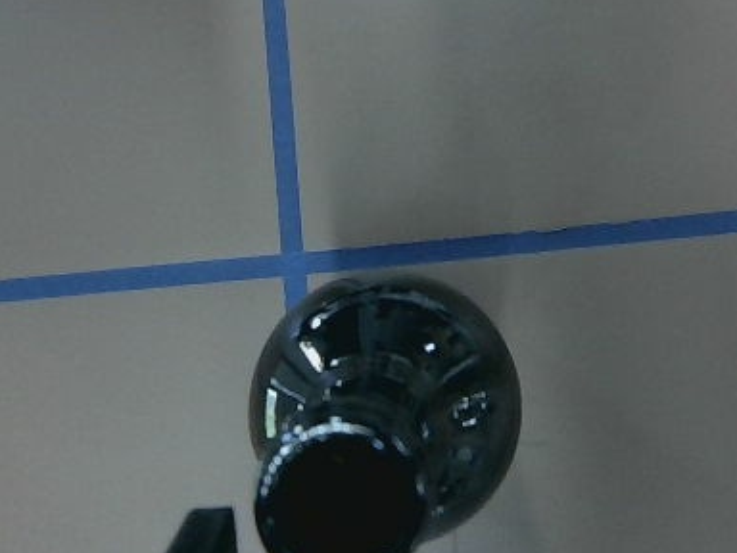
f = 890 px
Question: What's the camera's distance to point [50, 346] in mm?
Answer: 407 millimeters.

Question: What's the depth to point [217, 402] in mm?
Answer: 399 millimeters.

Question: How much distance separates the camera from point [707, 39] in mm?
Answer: 380 millimeters.

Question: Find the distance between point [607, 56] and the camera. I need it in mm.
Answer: 384 millimeters.

